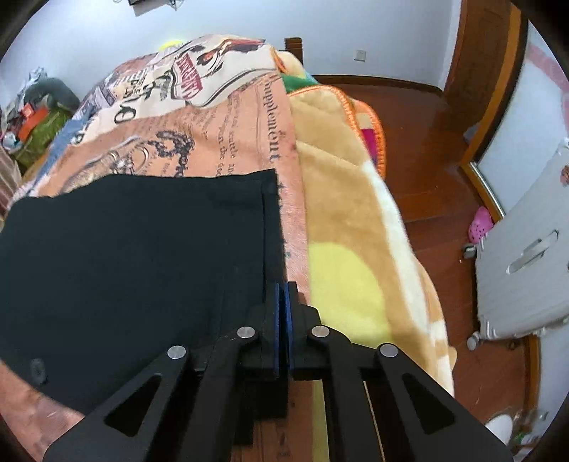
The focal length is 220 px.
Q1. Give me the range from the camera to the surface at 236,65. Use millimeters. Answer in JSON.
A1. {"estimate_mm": 261}

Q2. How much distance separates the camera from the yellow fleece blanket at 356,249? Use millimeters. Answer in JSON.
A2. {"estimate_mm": 143}

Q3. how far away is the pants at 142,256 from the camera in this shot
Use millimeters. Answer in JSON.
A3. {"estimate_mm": 133}

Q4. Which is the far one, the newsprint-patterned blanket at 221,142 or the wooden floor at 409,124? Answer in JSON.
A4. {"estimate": "wooden floor"}

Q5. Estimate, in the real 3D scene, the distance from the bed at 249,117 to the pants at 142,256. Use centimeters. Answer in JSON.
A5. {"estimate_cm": 17.4}

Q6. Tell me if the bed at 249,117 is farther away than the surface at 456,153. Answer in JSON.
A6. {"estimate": false}

